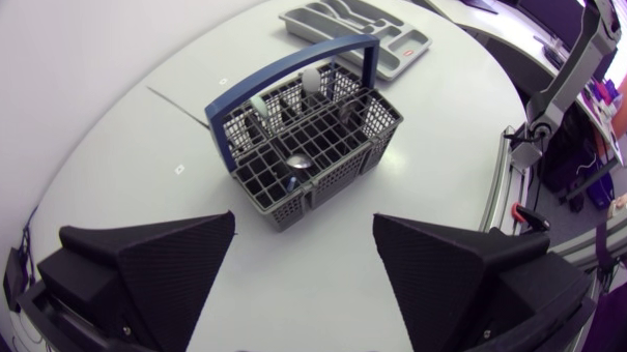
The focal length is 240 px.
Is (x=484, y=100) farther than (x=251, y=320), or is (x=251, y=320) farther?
(x=484, y=100)

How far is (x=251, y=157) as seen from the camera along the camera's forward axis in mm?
265

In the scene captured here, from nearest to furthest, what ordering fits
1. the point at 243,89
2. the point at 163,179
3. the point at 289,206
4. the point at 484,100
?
1. the point at 243,89
2. the point at 289,206
3. the point at 163,179
4. the point at 484,100

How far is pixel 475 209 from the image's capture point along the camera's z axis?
35.8 cm

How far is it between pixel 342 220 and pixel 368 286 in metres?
0.110

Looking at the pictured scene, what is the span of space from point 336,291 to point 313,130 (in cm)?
22.5

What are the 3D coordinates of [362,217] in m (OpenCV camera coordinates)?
(0.075, 0.066, 0.356)

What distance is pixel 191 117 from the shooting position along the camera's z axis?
17.31 inches

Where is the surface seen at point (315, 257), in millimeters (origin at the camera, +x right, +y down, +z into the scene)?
(3, 119, 330)

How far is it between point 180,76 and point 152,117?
0.463 ft

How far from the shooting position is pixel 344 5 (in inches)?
23.03

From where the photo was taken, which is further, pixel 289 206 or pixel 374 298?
pixel 374 298

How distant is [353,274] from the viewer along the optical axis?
319 millimetres

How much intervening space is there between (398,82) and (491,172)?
29.4cm

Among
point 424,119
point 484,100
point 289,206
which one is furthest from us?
point 484,100

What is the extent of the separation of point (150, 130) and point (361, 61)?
497 millimetres

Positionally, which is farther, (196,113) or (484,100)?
(484,100)

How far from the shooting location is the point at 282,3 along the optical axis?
0.674 metres

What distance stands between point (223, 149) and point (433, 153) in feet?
1.220

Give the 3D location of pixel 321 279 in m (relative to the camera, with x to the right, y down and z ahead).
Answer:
(0.012, 0.149, 0.316)

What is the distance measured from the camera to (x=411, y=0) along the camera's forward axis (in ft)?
3.213

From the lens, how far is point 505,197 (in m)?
0.330

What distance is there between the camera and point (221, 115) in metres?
0.184
